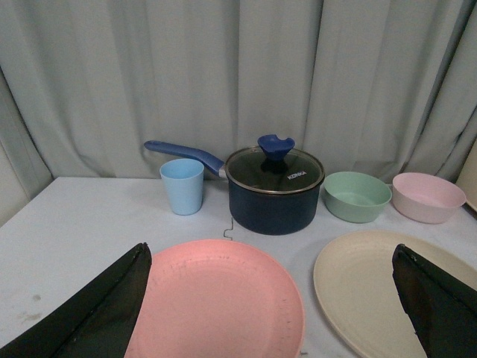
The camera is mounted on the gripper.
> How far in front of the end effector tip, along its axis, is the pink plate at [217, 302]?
0.176 m
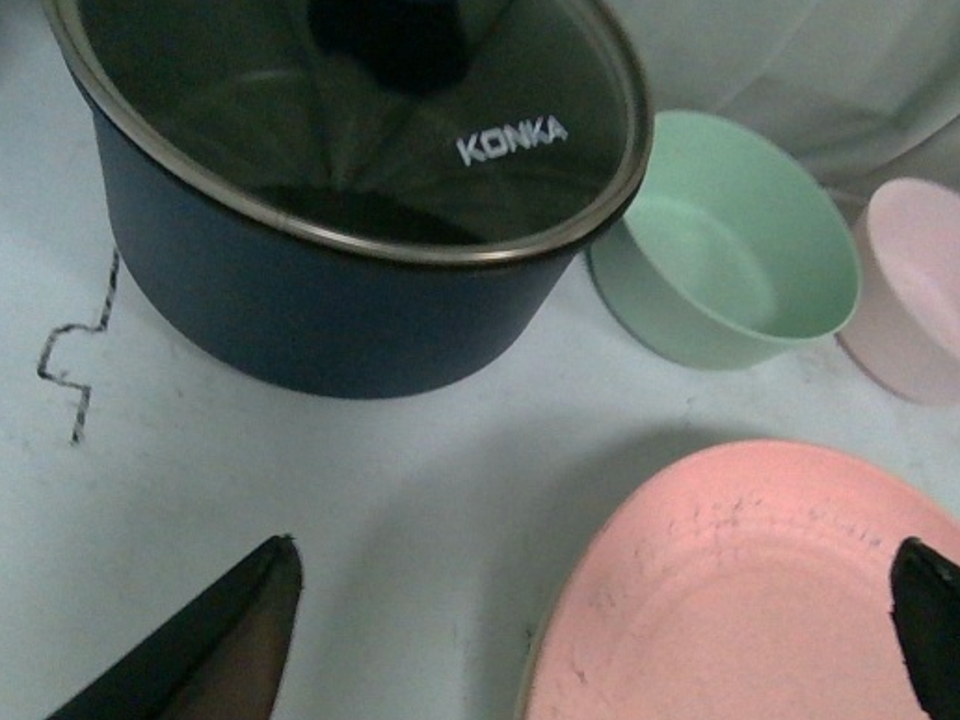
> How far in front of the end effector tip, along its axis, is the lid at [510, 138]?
0.129 m
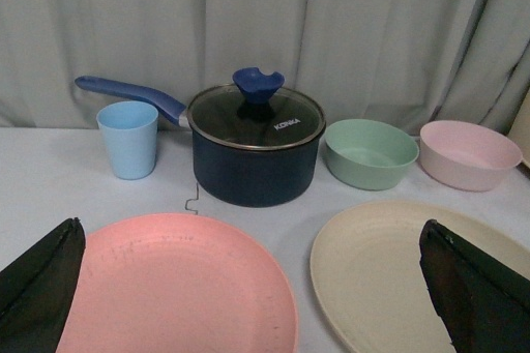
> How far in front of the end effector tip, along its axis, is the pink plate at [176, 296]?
0.179 m
